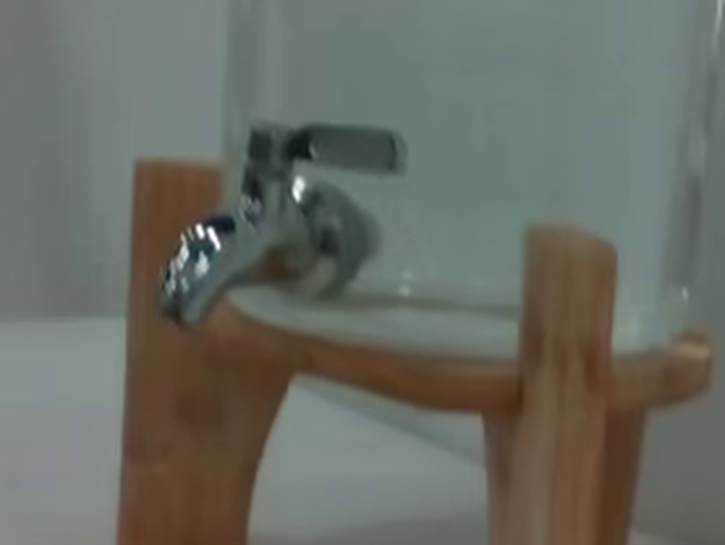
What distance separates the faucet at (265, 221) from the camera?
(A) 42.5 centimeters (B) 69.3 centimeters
A
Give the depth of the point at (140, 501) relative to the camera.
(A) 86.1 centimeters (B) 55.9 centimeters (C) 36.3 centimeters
B
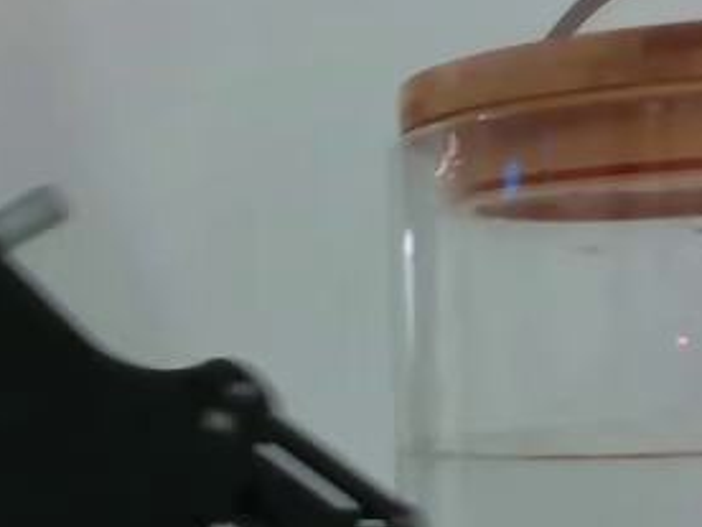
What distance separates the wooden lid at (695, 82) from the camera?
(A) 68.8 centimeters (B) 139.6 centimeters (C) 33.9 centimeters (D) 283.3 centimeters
C
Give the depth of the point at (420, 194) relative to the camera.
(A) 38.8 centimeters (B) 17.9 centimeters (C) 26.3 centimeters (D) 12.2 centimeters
A
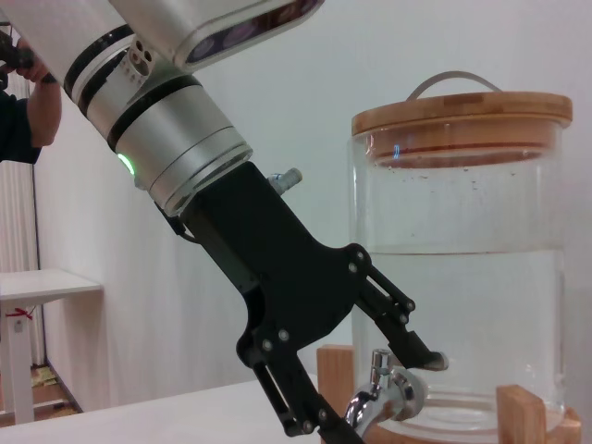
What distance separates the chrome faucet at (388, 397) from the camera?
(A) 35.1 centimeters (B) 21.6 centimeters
A
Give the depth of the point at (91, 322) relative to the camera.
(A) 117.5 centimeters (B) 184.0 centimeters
B
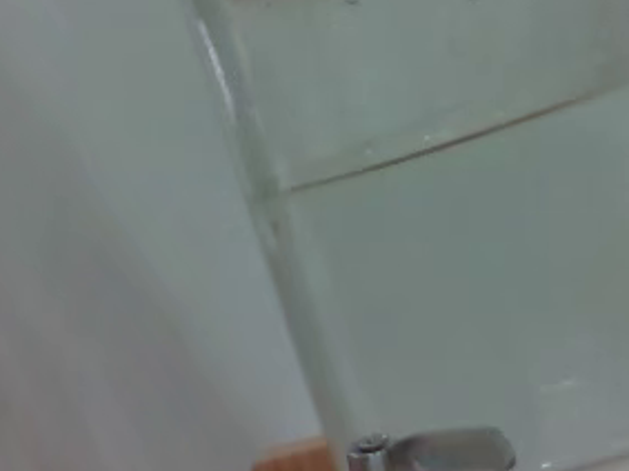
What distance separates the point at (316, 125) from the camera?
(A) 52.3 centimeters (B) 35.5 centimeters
B
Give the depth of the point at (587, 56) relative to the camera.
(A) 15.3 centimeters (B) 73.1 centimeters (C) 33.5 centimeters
C
